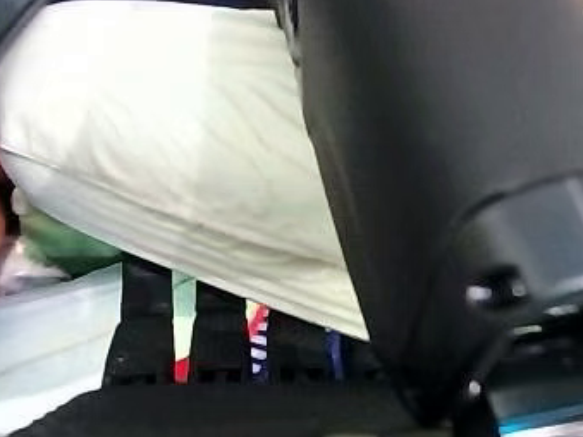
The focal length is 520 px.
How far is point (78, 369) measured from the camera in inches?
10.75

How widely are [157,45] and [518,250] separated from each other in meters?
0.110

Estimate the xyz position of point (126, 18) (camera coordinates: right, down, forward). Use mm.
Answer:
(-43, -53, 139)

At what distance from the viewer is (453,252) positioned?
5.3 centimetres

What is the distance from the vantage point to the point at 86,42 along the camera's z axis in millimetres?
138

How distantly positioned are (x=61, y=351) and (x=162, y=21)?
19.9 centimetres

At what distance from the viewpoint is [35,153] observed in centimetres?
13.8

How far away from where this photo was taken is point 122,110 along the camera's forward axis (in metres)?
0.127

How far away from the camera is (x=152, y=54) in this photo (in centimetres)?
13.2

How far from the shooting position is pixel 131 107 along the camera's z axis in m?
0.127

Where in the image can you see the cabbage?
(177, 205)

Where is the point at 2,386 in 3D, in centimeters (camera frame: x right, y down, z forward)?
(-13.7, 8.0, 24.3)

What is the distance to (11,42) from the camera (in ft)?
0.466
